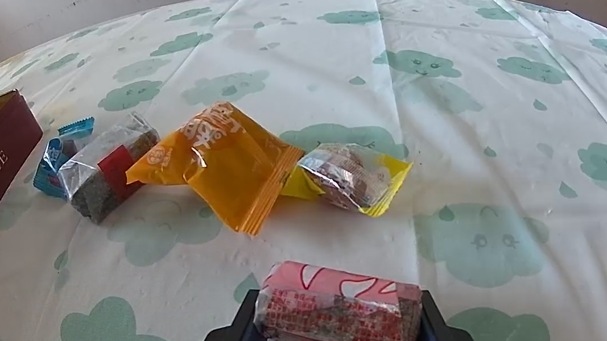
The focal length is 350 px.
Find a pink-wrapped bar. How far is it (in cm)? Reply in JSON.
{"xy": [340, 312], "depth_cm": 9.6}
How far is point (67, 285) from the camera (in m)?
0.134
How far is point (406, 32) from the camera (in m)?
0.292
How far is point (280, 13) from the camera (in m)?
0.342
